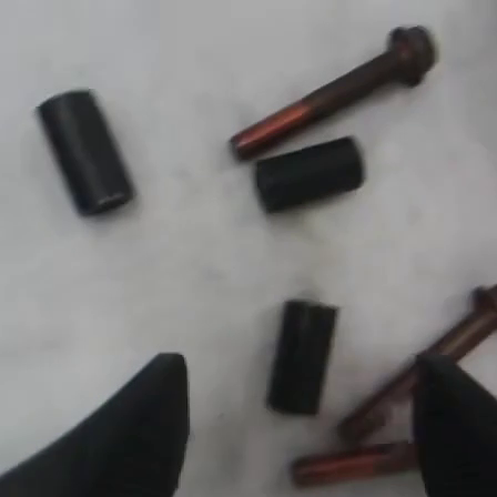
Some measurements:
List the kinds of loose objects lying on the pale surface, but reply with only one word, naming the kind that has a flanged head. Bolts
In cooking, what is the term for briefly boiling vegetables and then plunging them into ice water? Blanching
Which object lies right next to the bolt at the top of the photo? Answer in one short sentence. A short dark cylinder lies right next to the top bolt.
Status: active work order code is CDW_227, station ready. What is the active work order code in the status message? CDW_227
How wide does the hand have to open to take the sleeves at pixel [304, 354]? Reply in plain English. It measures about 17 mm.
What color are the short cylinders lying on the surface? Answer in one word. Black
